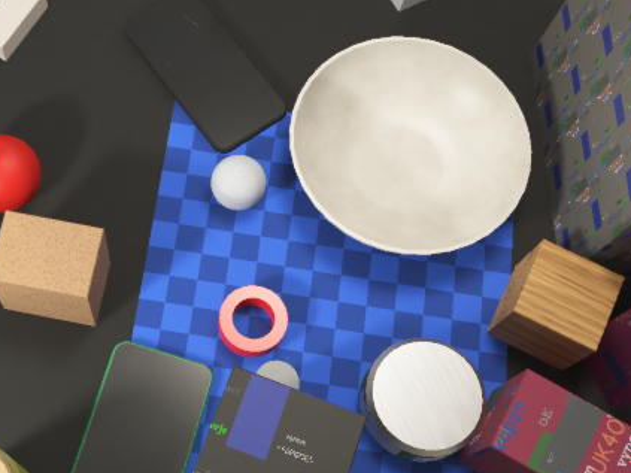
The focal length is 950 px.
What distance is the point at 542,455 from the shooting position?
2.098ft

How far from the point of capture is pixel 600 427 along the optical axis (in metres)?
0.65

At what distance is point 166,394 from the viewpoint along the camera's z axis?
2.242ft

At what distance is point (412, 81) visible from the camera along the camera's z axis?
792 millimetres

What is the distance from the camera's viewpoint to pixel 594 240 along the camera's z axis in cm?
71.3

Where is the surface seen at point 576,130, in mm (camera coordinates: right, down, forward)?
(192, -79, 745)

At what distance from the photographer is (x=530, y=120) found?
0.82m

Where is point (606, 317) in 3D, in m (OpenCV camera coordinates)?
(0.200, 0.056, 0.696)

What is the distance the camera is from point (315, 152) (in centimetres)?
76.0

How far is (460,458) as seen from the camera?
699 millimetres

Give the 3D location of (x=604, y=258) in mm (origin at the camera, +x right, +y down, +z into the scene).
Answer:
(206, 17, 723)

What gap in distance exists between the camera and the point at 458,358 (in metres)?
0.70
